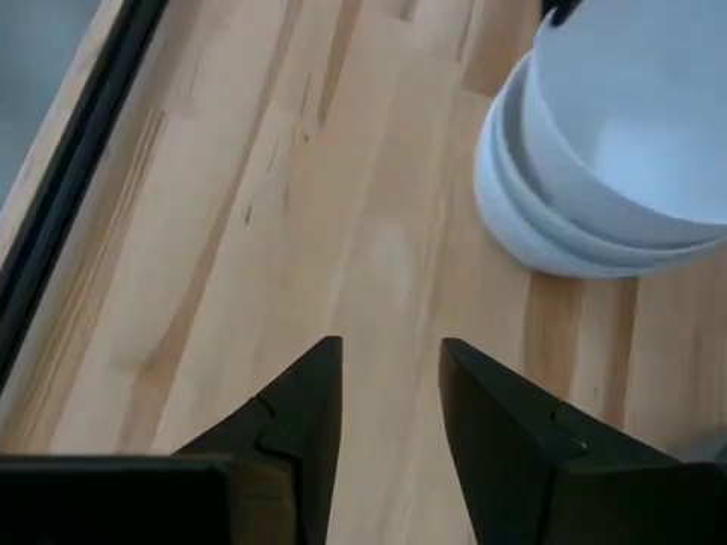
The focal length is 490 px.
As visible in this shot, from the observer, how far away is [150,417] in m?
0.300

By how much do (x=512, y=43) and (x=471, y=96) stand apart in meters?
0.068

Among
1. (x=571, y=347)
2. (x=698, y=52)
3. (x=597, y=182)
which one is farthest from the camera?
(x=571, y=347)

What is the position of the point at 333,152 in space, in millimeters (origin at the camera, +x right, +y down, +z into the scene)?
(-22, -89, 365)

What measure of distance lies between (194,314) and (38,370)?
0.322ft

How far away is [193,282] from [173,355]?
0.049m

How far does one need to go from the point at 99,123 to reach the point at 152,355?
16.4 centimetres

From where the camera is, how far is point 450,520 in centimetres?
31.6

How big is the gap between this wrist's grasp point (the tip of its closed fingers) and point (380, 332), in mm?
230

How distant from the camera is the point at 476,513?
8.5 centimetres

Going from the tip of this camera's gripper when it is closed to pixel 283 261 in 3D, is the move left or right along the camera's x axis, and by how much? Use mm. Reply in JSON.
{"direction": "left", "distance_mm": 63}

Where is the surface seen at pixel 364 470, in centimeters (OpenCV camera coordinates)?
(0.0, 12.8, 31.5)

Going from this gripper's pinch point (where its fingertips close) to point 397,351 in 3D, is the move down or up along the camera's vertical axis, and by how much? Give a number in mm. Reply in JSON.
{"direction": "down", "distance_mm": 35}

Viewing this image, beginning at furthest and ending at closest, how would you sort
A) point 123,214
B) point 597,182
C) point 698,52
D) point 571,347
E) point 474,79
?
point 474,79 → point 571,347 → point 123,214 → point 698,52 → point 597,182

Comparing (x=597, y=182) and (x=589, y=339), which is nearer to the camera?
(x=597, y=182)

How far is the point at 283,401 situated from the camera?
0.073m

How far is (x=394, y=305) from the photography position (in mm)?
345

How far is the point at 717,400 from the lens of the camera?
371 mm

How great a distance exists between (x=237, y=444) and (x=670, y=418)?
394mm

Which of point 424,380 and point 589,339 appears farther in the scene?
point 589,339

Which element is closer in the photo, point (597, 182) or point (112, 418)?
point (597, 182)

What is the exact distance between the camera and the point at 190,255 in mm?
329

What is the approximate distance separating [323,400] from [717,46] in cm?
32.4

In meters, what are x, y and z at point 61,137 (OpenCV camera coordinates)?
(-0.201, -0.090, 0.321)

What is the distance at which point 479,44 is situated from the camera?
0.412 meters

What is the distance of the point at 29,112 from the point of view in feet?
4.062

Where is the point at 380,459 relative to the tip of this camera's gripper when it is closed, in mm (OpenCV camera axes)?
(3, 102, 209)
